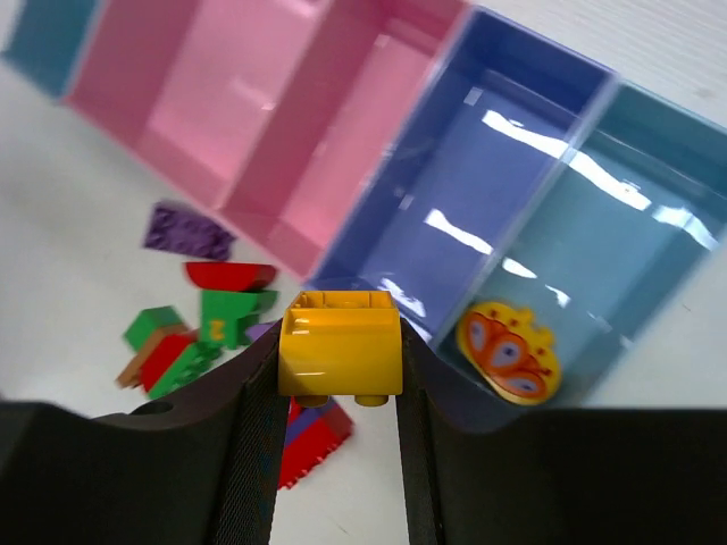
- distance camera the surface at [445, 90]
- 23.7 centimeters from the camera.
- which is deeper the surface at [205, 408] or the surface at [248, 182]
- The surface at [248, 182] is deeper.
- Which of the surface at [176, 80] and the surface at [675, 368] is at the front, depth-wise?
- Pretty sure it's the surface at [675, 368].
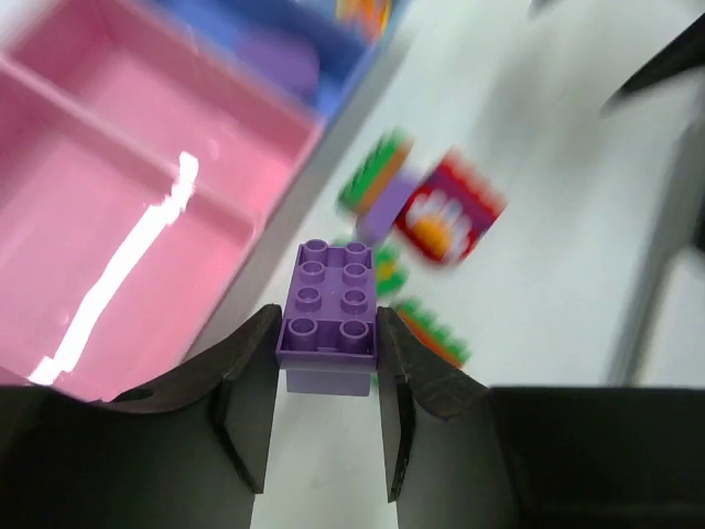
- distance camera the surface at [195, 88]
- 29.5 centimeters from the camera.
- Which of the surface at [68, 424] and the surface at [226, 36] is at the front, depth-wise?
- Pretty sure it's the surface at [68, 424].
